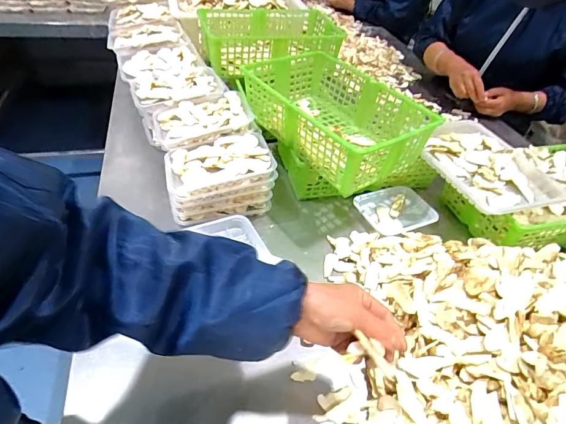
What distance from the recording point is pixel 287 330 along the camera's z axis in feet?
1.08

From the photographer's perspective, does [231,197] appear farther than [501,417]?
Yes

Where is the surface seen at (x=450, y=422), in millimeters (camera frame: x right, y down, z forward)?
(192, 241, 419)

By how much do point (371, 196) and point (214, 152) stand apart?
32.5cm

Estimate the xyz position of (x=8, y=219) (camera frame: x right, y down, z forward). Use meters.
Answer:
(-0.167, 0.005, 0.222)

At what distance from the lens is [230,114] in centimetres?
70.9

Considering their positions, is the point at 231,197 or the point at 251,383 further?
the point at 231,197

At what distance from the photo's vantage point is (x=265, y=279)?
33.0 cm

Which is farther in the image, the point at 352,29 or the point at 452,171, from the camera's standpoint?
the point at 352,29

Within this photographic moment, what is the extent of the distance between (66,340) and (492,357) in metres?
0.47

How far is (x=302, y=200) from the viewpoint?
0.74 metres

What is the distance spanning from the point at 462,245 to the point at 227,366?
43.8 centimetres

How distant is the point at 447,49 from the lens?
1.03 meters

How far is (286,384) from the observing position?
481 mm

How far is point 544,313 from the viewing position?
44.7 centimetres

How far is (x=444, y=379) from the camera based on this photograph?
459 millimetres

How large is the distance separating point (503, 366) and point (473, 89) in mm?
806

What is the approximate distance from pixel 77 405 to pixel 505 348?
525 mm

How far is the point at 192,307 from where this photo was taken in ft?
1.02

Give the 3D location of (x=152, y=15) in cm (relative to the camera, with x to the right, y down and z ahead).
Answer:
(-36.4, -55.1, 102.5)

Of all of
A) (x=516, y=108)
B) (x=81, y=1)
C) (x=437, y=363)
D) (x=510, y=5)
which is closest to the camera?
(x=437, y=363)

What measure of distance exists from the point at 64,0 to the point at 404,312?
64.36 inches

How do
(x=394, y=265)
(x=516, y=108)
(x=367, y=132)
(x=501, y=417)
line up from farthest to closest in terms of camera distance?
(x=516, y=108)
(x=367, y=132)
(x=394, y=265)
(x=501, y=417)
